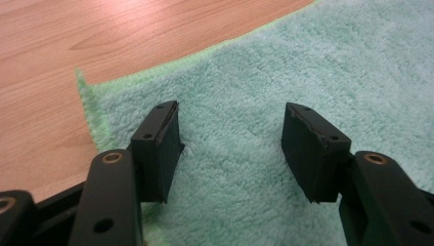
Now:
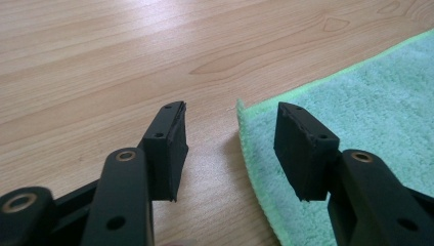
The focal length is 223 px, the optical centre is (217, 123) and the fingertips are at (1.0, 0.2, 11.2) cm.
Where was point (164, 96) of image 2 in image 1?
[32, 80]
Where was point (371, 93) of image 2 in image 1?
[288, 50]
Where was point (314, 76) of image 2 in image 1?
[226, 37]
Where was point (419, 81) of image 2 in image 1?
[349, 31]
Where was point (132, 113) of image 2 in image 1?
out of view
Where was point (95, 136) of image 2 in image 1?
out of view
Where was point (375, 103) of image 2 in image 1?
[294, 60]
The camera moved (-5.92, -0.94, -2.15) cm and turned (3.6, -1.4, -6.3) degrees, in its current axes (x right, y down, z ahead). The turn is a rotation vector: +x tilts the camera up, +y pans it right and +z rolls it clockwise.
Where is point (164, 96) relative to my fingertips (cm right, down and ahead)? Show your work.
Match in image 1: (32, 80)
Lens distortion: small
Without the rotation = (32, 80) rotated by (-3.6, 1.4, 6.3) degrees = (48, 76)
Disparity in x = 48 - 164 = -116 px
Pixels from centre = 48 - 217 = -169 px
Depth = (focal length · move right - pixels from centre · move ahead) / disparity = (223 · (-5.92) - (-169) · (-2.15)) / (-116) = (-1320.16 - 363.35) / (-116) = -1683.51 / (-116) = 14.5 cm
Right of the camera = (x - centre x) · depth / focal length = (164 - 217) · 14.5 / 223 = -3.4 cm
Down from the camera = (y - centre y) · depth / focal length = (96 - 123) · 14.5 / 223 = -1.8 cm
Offset = (right, down, depth) - fingertips = (-3.4, -1.8, 14.5) - (1.0, 0.2, 11.2) = (-4.4, -2.0, 3.3) cm
If I closed now, would that point be between the fingertips? no
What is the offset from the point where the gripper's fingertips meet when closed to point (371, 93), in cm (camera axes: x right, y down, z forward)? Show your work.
Match in image 1: (288, 50)
Lens distortion: small
Without the rotation = (288, 50) rotated by (-3.6, 1.4, 6.3) degrees = (300, 73)
Disparity in x = 300 - 371 = -71 px
Pixels from centre = 300 - 217 = 83 px
Depth = (focal length · move right - pixels from centre · move ahead) / disparity = (223 · (-5.92) - 83 · (-2.15)) / (-71) = (-1320.16 - (-178.45)) / (-71) = -1141.71 / (-71) = 16.1 cm
Right of the camera = (x - centre x) · depth / focal length = (371 - 217) · 16.1 / 223 = 11.1 cm
Down from the camera = (y - centre y) · depth / focal length = (93 - 123) · 16.1 / 223 = -2.2 cm
Offset = (right, down, depth) - fingertips = (11.1, -2.2, 16.1) - (1.0, 0.2, 11.2) = (10.1, -2.4, 4.9) cm
If I closed now, would that point be between the fingertips? no
